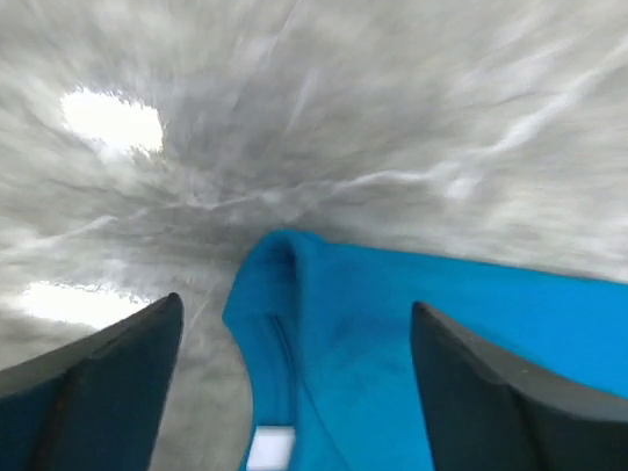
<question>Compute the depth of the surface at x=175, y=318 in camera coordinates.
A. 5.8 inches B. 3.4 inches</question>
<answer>A</answer>
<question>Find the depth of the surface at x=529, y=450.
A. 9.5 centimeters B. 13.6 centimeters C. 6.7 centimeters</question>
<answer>C</answer>
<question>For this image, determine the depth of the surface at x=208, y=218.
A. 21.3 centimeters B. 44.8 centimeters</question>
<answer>A</answer>
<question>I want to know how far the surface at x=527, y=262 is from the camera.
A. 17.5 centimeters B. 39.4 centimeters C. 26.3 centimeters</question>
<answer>C</answer>
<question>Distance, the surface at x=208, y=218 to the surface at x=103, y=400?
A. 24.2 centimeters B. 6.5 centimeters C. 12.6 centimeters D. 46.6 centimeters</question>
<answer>C</answer>
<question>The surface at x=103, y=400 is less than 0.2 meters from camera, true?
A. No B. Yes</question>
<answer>B</answer>
